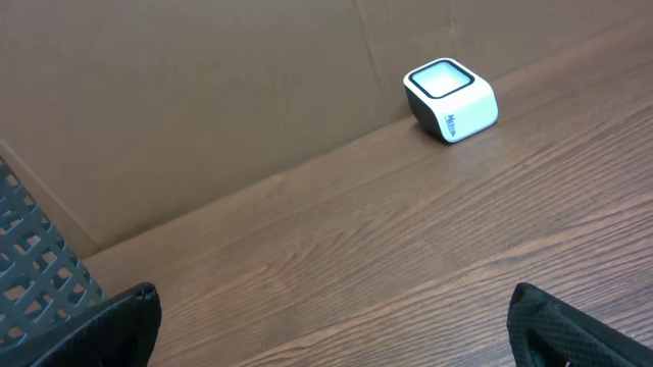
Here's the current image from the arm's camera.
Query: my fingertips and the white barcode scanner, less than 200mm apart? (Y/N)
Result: N
